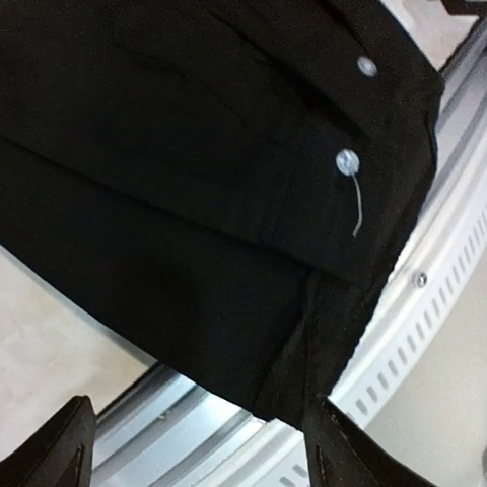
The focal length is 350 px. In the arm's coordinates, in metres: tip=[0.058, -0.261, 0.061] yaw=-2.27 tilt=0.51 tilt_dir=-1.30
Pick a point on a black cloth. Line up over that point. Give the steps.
Black cloth: at (145, 147)
Where the gripper would land: (164, 360)
Gap right in the image ≈ -0.008 m
Gap up in the image ≈ 0.089 m
Image right, in the arm's axes = (cos(yaw), sin(yaw)) = (cos(-2.27), sin(-2.27)) = (-0.644, -0.765)
Image up, in the arm's axes = (-sin(yaw), cos(yaw)) = (0.765, -0.644)
Move = gap right * image right + gap up * image up = -0.008 * (-0.644, -0.765) + 0.089 * (0.765, -0.644) = (0.073, -0.051) m
Target = tip + move = (0.058, -0.261) + (0.073, -0.051) = (0.131, -0.312) m
Distance to move = sqrt(0.073^2 + (-0.051)^2) = 0.089 m
Lined up before moving (within 0.02 m)? 0.089 >= 0.02, so no
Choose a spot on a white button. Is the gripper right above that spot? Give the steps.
White button: at (348, 162)
Where the gripper would land: (164, 360)
Gap right in the image ≈ 0.083 m
Gap up in the image ≈ 0.087 m
Image right, in the arm's axes = (cos(yaw), sin(yaw)) = (cos(-2.27), sin(-2.27)) = (-0.644, -0.765)
Image up, in the arm's axes = (-sin(yaw), cos(yaw)) = (0.765, -0.644)
Move = gap right * image right + gap up * image up = 0.083 * (-0.644, -0.765) + 0.087 * (0.765, -0.644) = (0.013, -0.120) m
Target = tip + move = (0.058, -0.261) + (0.013, -0.120) = (0.071, -0.381) m
Distance to move = sqrt(0.013^2 + (-0.120)^2) = 0.121 m
Lined up (within 0.02 m)? 0.121 >= 0.02, so no
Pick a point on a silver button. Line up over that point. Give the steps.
Silver button: at (366, 65)
Where the gripper would land: (164, 360)
Gap right in the image ≈ 0.109 m
Gap up in the image ≈ 0.148 m
Image right, in the arm's axes = (cos(yaw), sin(yaw)) = (cos(-2.27), sin(-2.27)) = (-0.644, -0.765)
Image up, in the arm's axes = (-sin(yaw), cos(yaw)) = (0.765, -0.644)
Move = gap right * image right + gap up * image up = 0.109 * (-0.644, -0.765) + 0.148 * (0.765, -0.644) = (0.043, -0.179) m
Target = tip + move = (0.058, -0.261) + (0.043, -0.179) = (0.101, -0.440) m
Distance to move = sqrt(0.043^2 + (-0.179)^2) = 0.184 m
Lined up before moving (within 0.02 m)? 0.184 >= 0.02, so no
